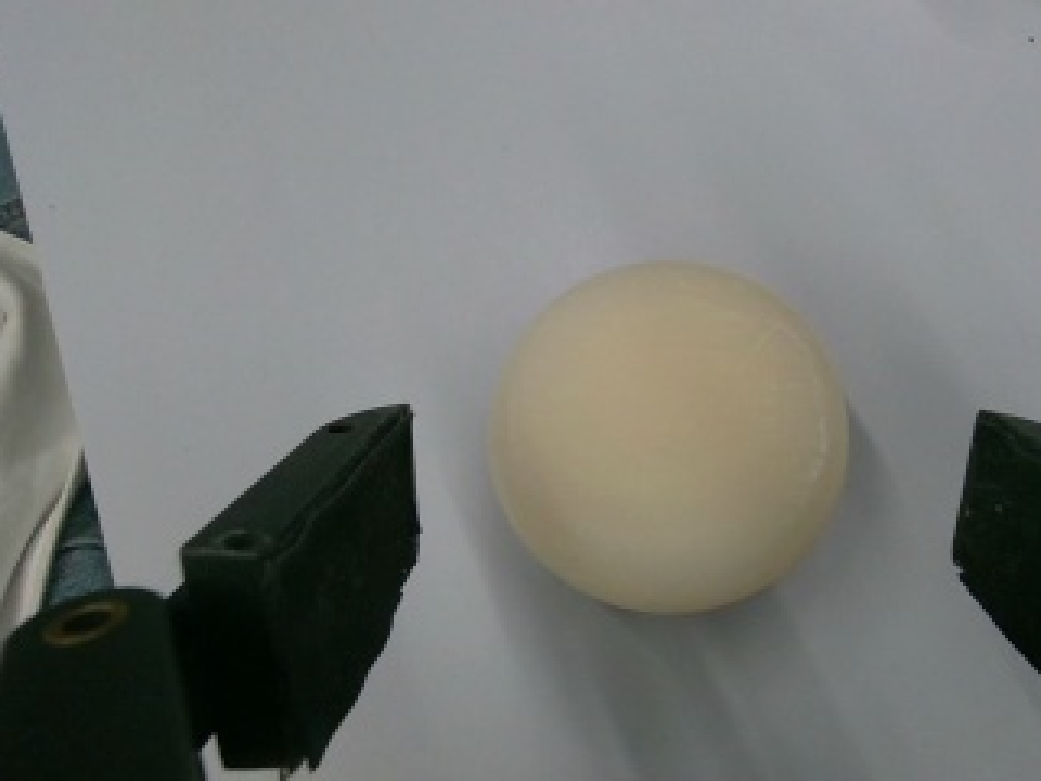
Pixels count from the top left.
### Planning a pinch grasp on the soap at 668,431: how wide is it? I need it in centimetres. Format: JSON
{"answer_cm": 6.5}

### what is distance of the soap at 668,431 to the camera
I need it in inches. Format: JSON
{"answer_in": 5.0}

